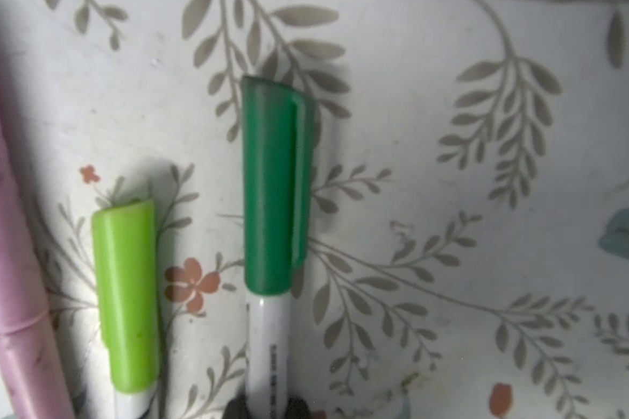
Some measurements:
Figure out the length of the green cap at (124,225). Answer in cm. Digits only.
4.1

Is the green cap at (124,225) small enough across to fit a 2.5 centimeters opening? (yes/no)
yes

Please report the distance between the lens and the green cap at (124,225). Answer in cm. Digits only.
7.4

